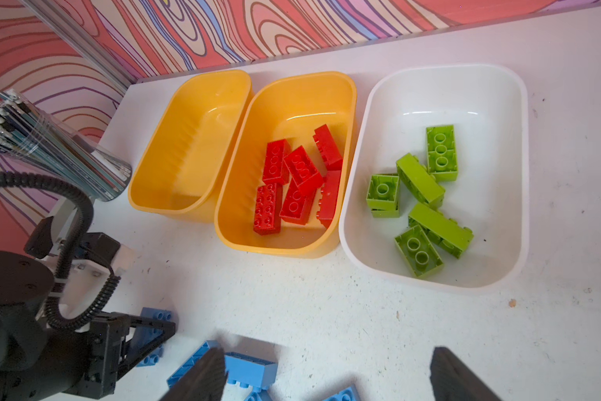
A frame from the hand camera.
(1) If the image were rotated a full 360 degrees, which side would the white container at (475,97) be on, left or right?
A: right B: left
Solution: A
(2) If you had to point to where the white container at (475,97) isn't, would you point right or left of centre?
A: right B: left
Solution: B
